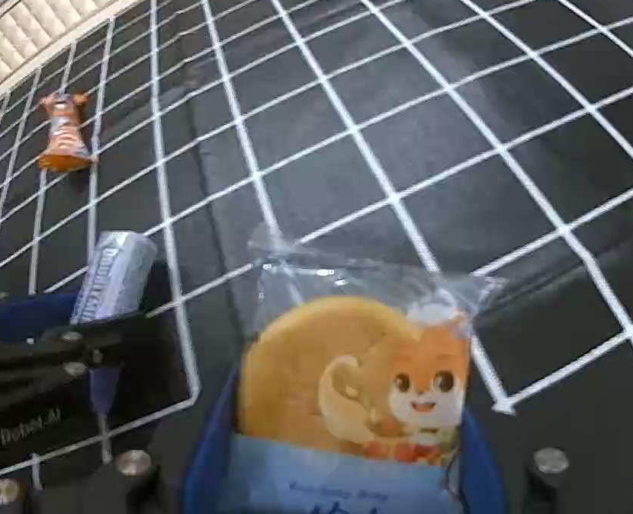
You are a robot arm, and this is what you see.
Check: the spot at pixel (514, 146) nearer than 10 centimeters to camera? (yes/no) no
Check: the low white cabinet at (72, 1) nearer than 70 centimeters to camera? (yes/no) no
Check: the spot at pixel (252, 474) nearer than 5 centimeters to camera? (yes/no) no
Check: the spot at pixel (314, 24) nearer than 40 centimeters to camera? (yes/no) yes
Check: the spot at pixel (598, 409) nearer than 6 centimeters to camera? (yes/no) no
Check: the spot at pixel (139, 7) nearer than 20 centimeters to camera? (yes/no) no
